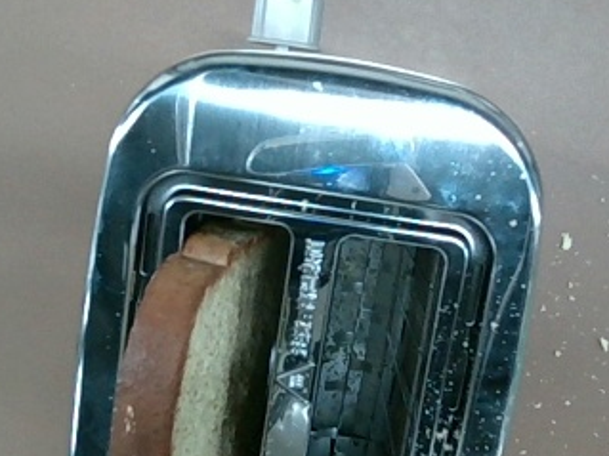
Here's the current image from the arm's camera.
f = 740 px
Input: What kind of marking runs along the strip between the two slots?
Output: Raised lettering and a triangle symbol
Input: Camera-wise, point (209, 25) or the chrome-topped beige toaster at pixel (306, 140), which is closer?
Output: The chrome-topped beige toaster at pixel (306, 140)
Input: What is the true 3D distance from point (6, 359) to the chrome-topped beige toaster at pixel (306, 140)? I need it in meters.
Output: 0.298m
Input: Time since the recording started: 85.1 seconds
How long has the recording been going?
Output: 85.1 seconds
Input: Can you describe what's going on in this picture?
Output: A toaster with a shiny metal top is seen from above on a brownish surface. A slice of bread stands in the left slot, while the right slot is empty. Some pale crumbs are scattered on the surface to the right.
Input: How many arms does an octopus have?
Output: An octopus has eight arms.
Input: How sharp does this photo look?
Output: Slightly soft and grainy
